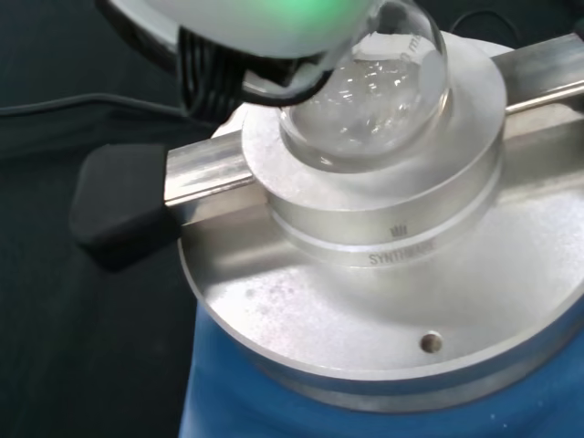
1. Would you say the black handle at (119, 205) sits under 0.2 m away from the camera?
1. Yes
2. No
1
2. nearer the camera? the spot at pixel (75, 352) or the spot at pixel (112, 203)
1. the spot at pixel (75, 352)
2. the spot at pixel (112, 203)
2
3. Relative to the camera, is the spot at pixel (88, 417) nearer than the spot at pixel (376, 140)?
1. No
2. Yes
1
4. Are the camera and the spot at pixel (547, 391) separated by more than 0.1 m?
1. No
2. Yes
2
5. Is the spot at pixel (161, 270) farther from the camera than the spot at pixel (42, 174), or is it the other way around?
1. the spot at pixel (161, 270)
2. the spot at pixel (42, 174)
2
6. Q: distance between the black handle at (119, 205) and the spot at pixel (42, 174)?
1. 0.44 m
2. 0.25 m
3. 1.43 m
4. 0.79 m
2
